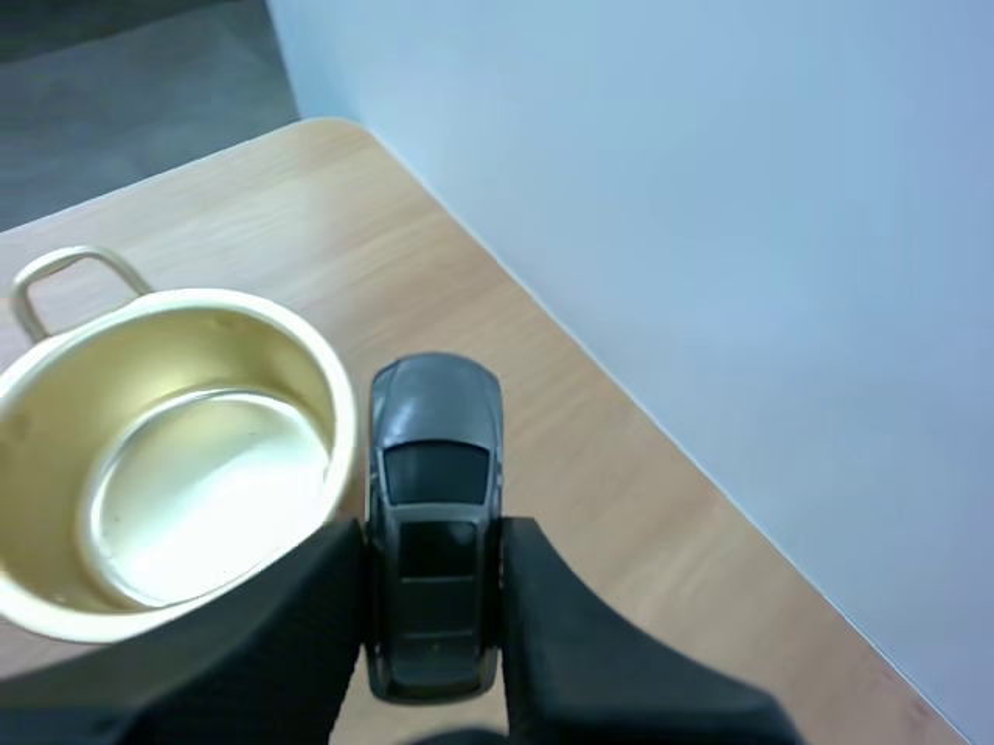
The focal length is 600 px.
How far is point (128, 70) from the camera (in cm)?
161.2
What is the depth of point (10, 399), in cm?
26.3
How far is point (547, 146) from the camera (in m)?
0.31
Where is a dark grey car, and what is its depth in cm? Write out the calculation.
Pixel: (437, 514)
Opposite edges: (428, 700), (438, 354)
Span in the image = √((438 - 428)² + (700 - 354)²) = 346 px
Physical span ≈ 6.6 cm
Distance from the camera = focal length × physical span / span in the image = 600 × 6.6 / 346 = 11.4 cm
